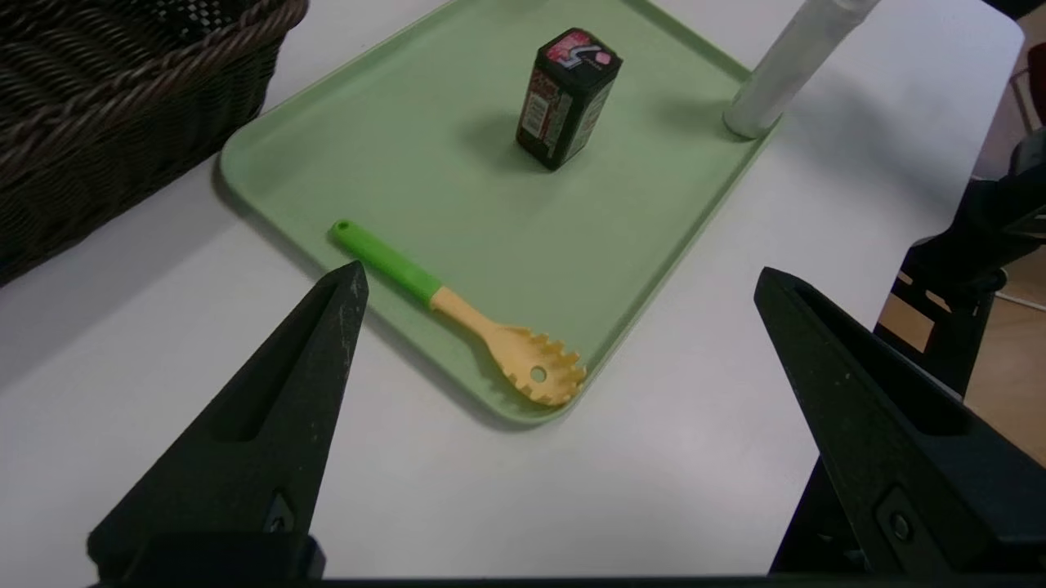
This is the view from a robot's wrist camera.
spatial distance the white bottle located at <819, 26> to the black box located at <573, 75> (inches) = 7
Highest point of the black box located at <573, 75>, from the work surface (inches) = 3
